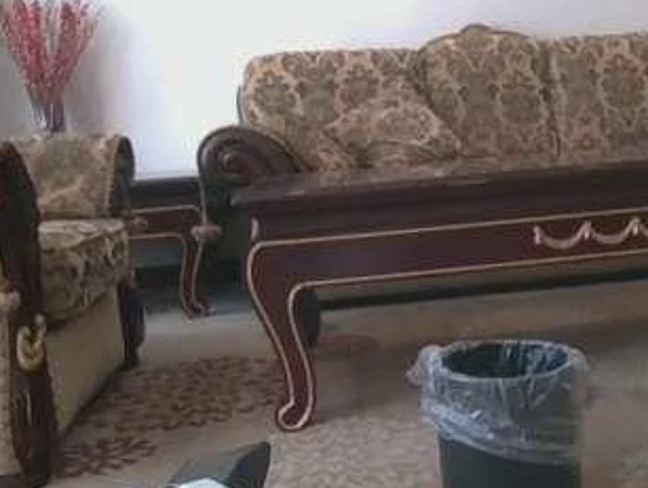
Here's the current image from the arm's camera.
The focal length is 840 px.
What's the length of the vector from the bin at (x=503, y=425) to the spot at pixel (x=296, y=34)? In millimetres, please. 2884 mm
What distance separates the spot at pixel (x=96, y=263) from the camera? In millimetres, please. 1919 mm
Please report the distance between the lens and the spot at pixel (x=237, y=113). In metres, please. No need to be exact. 3.50 m
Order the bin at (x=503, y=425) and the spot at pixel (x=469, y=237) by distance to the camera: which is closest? The bin at (x=503, y=425)
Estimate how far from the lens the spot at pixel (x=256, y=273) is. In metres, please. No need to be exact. 1.73 m
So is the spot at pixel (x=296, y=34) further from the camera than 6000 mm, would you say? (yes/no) No
